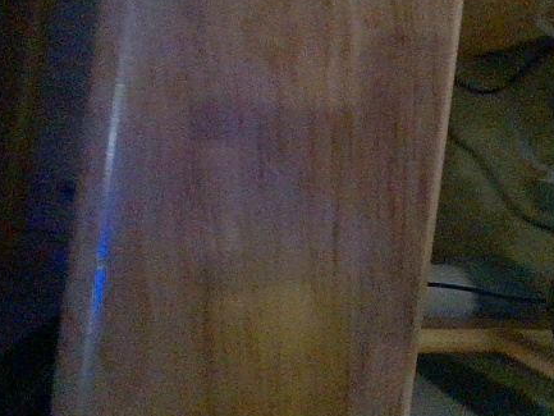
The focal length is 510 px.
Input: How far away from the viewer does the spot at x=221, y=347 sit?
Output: Depth: 0.069 meters.
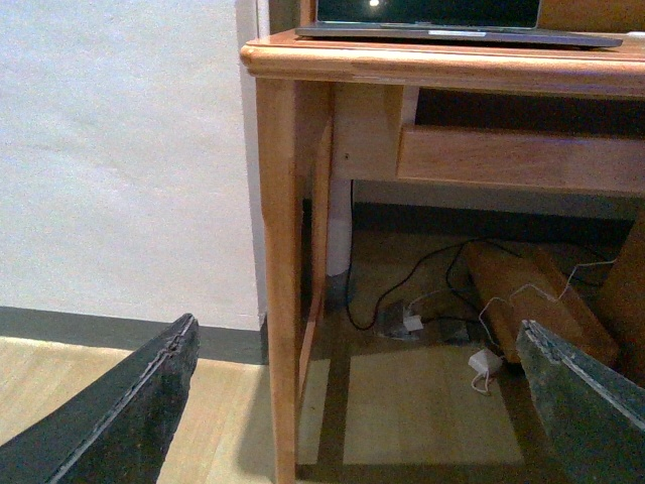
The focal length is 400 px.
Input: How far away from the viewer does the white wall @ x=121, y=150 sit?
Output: Depth: 0.706 meters.
